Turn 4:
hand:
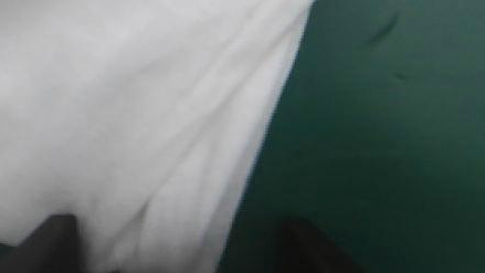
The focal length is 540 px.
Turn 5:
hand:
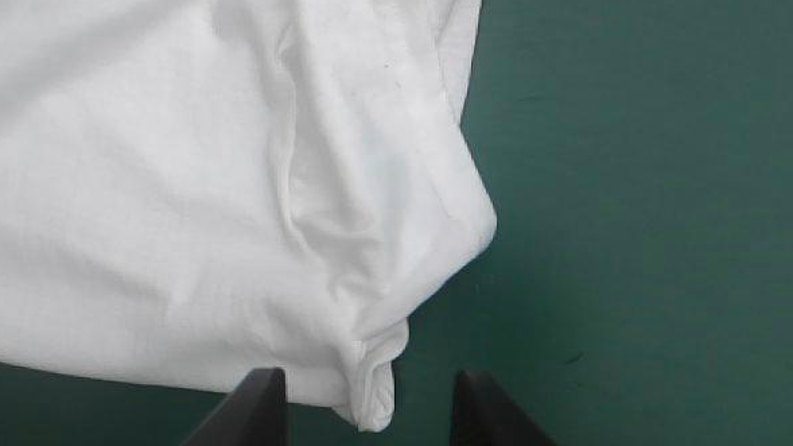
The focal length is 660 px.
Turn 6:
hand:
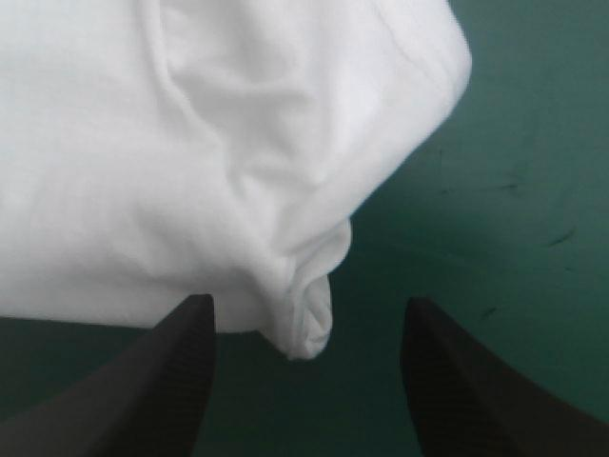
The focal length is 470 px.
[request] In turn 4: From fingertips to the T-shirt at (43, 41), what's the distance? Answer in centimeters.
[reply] 5.6 cm.
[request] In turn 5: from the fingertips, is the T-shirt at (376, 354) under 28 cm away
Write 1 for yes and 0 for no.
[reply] 1
